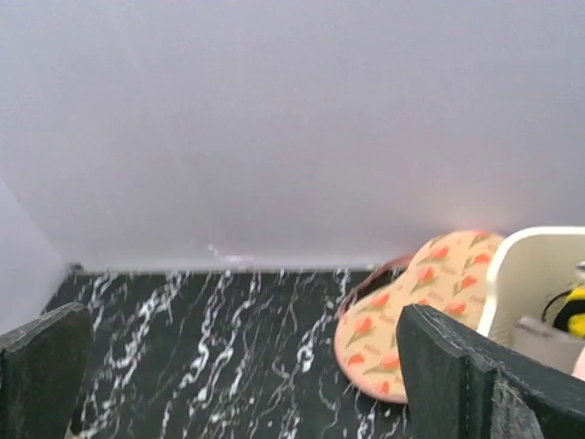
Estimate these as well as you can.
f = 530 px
### Camera-to-surface at (39,208) range, in inches? Leave out the unit.
39.9

### The surface at (99,224) or the surface at (355,35): which one is nearer the camera?
surface at (355,35)

### Which of the surface at (272,7) and the surface at (413,217) is the camera farther from?
surface at (413,217)

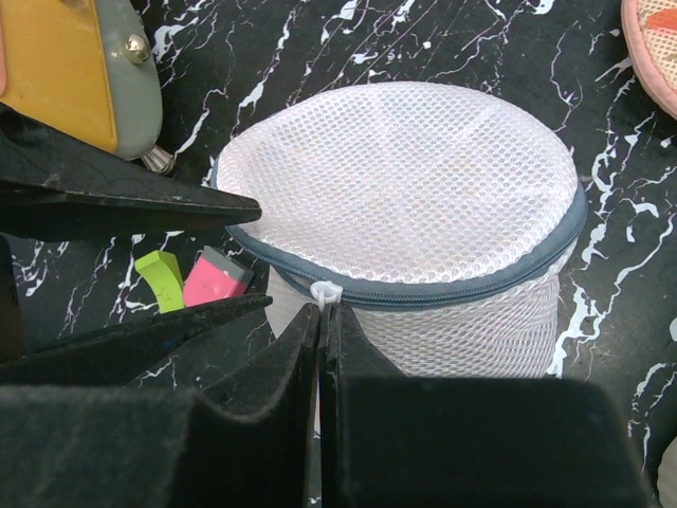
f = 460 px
### Camera-to-surface at (313,355) range, in inches? Leave out the unit.
4.1

### The surface at (610,23) or the surface at (489,182): which one is nearer the camera?
surface at (489,182)

### Which of the surface at (252,217) and the surface at (159,379) is the camera farther from?
surface at (159,379)

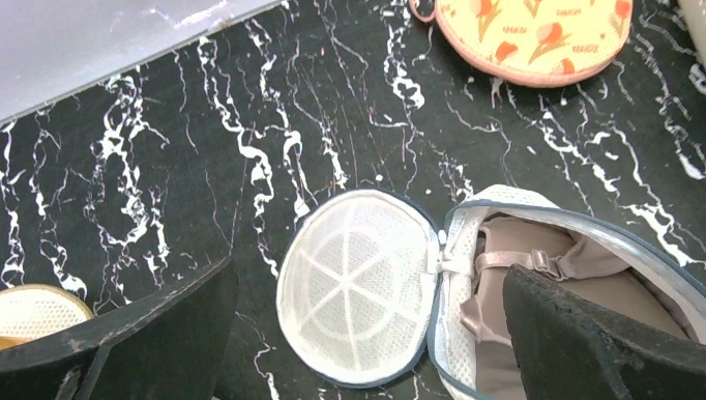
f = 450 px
### Camera-to-surface at (421,26) range, in inches? Leave out the unit.
18.9

### The surface at (584,100) or the surface at (698,308): which one is nearer the camera?
surface at (698,308)

